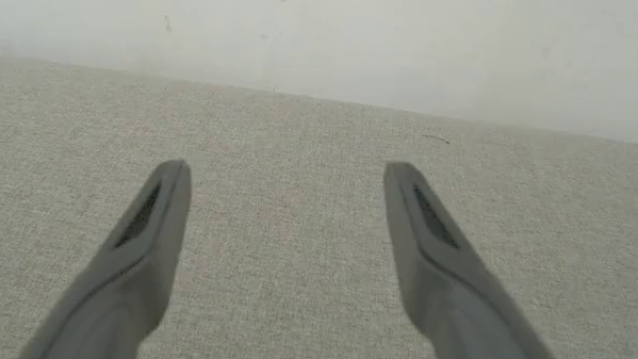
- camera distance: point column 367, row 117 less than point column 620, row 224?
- no
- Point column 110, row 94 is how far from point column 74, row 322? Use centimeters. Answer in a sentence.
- Point column 74, row 322 and point column 110, row 94 are 37.2 cm apart.
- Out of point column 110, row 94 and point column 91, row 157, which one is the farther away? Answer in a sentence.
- Checking point column 110, row 94 against point column 91, row 157, the farther from the camera turns out to be point column 110, row 94.
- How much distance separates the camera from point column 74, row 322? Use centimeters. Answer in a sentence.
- Looking through the camera, point column 74, row 322 is about 7.4 cm away.
